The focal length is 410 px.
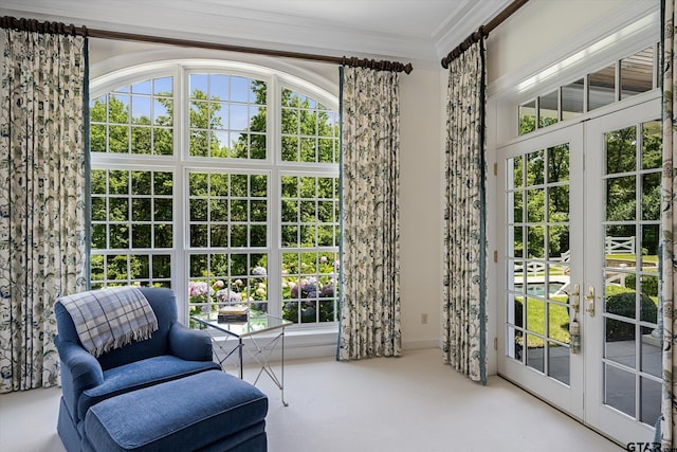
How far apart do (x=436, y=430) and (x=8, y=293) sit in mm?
3390

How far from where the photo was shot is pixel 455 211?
12.5 ft

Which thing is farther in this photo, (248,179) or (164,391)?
(248,179)

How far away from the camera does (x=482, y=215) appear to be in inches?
136

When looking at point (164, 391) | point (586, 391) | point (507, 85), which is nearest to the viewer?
point (164, 391)

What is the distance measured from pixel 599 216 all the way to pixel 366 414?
203 cm

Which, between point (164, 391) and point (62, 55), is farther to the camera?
point (62, 55)

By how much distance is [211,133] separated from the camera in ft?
13.0

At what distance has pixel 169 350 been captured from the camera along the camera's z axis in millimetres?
2891

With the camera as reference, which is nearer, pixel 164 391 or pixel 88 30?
pixel 164 391

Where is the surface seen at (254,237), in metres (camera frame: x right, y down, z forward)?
(-0.84, 0.12, 4.09)

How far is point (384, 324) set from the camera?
13.4 ft

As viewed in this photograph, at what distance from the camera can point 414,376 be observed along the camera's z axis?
11.8 feet

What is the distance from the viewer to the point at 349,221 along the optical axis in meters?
4.00

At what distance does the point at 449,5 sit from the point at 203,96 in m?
2.39

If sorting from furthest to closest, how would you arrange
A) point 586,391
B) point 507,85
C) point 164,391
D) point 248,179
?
point 248,179, point 507,85, point 586,391, point 164,391

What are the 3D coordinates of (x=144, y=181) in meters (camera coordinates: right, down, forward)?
(-1.81, -0.41, 3.81)

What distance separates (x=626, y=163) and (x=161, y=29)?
3.76m

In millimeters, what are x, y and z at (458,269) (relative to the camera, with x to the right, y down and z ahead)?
(1097, 396, 3744)

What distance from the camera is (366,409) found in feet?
9.65

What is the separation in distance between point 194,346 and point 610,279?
2.70 m

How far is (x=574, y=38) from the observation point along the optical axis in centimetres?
265

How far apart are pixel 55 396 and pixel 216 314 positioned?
4.43 feet
